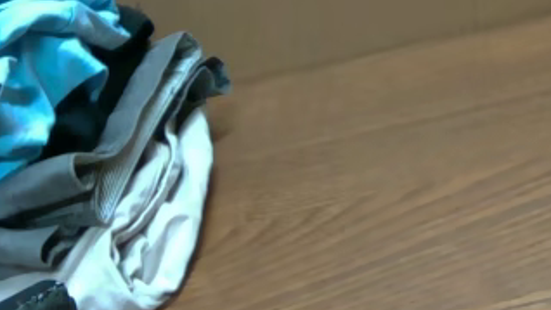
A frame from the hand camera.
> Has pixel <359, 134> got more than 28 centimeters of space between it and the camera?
Yes.
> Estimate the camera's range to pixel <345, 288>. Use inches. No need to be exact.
About 13 inches from the camera.
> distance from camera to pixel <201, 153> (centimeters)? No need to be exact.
45 centimeters.
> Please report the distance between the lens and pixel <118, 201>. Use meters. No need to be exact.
About 0.38 meters from the camera.
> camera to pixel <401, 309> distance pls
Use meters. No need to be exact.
Approximately 0.32 meters.
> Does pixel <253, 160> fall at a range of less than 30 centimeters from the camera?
No.
